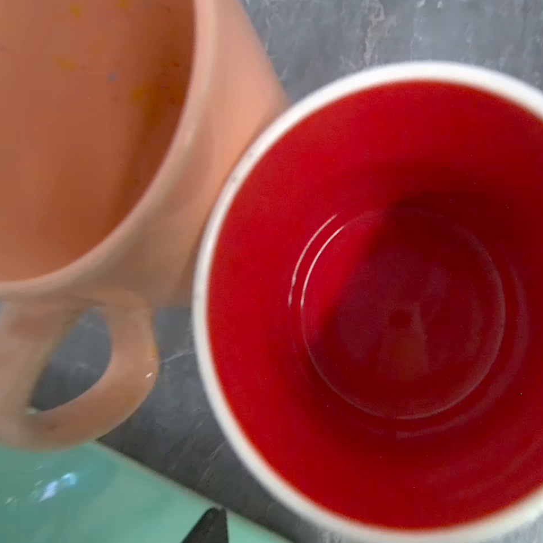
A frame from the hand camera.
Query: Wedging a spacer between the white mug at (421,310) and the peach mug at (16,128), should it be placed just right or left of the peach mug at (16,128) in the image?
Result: Right
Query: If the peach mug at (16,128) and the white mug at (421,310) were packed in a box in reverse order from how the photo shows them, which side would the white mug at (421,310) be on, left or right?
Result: Left
